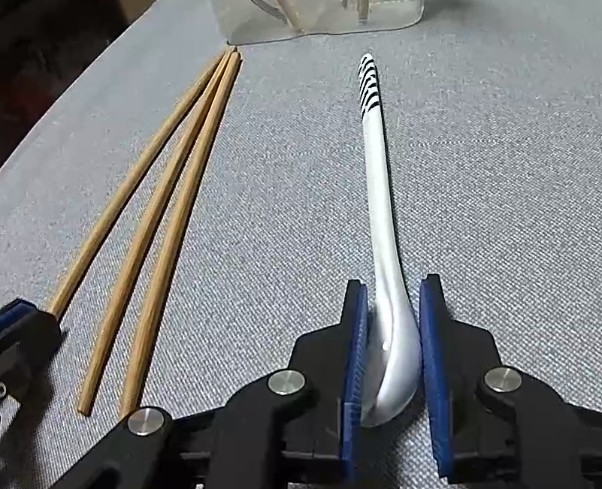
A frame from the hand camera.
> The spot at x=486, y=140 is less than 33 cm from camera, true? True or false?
True.
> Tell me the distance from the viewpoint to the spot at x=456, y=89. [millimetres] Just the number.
192
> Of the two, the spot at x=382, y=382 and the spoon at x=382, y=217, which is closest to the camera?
spot at x=382, y=382
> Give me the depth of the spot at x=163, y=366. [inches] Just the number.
5.6
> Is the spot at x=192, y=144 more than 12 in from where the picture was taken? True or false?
False.
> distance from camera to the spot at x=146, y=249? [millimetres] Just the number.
180
